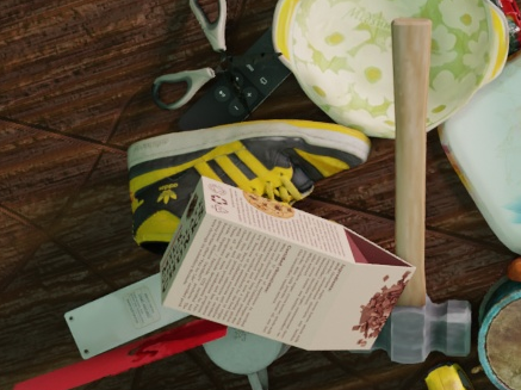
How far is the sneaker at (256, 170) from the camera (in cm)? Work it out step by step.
Edges: (132, 223), (367, 137)
True size across the line of sight: about 23.2 cm
Apparent size = sqrt((367 - 132)^2 + (223 - 137)^2) = 250 px
Focal length: about 1090 px
Distance = focal length * true size / apparent size = 1090 * 23.2 / 250 = 101.2 cm
